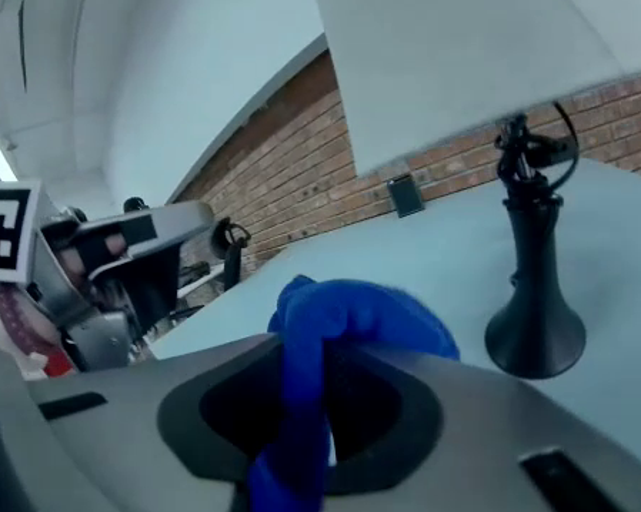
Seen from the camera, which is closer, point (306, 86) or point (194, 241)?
point (306, 86)

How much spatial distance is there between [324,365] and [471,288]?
0.289m

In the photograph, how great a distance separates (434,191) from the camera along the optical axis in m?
0.727

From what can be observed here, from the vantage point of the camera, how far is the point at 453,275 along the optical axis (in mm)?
333

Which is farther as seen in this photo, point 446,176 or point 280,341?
point 446,176

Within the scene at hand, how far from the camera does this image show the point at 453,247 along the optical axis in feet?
1.337

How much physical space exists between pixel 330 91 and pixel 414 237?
65.9 cm

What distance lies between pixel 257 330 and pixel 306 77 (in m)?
0.947

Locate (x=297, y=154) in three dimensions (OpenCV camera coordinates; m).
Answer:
(-0.103, -0.469, 0.926)

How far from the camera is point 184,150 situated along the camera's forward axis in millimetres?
1129

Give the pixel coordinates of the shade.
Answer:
(473, 17)

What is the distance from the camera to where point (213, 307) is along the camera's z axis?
696mm

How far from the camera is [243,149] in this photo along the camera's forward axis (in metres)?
1.066

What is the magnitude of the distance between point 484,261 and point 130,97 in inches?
103.38

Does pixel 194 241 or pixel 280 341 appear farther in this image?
pixel 194 241

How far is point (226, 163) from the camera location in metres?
1.184

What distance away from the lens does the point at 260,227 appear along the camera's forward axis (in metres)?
1.287

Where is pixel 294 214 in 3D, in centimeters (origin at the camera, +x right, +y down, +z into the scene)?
(-13.4, -21.6, 110.3)
